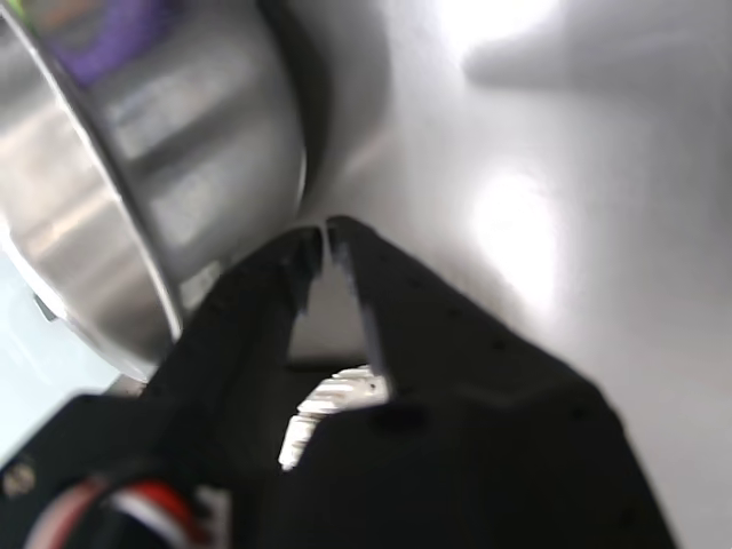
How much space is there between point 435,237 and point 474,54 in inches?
3.32

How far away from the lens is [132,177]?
4.63 inches

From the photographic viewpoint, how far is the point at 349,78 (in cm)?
17.9

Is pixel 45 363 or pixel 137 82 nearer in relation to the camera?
pixel 137 82

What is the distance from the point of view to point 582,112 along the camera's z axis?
0.141 meters

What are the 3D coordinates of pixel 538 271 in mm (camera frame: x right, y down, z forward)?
(75, -3, 191)

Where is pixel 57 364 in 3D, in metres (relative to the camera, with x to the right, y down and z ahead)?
(-0.363, 0.106, 0.505)

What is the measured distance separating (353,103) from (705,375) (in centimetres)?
19.3

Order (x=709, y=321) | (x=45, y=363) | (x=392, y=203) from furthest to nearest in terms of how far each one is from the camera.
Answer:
1. (x=45, y=363)
2. (x=392, y=203)
3. (x=709, y=321)

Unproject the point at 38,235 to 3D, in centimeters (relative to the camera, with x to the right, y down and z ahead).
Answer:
(-20.1, -2.7, 25.8)

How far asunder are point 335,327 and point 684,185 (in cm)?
20.8

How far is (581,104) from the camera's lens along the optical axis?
139mm

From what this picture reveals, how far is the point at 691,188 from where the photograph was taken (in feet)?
0.431

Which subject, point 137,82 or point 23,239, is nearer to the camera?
point 137,82

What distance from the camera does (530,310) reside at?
20.4cm

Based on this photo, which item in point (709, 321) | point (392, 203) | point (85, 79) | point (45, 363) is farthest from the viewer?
point (45, 363)

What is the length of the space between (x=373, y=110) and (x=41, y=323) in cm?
48.9

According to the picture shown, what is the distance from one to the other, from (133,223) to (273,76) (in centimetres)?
7.9

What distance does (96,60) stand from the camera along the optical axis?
106 mm

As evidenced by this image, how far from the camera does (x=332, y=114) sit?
19.5 cm

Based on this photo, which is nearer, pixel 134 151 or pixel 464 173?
pixel 134 151

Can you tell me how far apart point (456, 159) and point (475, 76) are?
36mm

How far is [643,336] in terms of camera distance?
17.8 cm
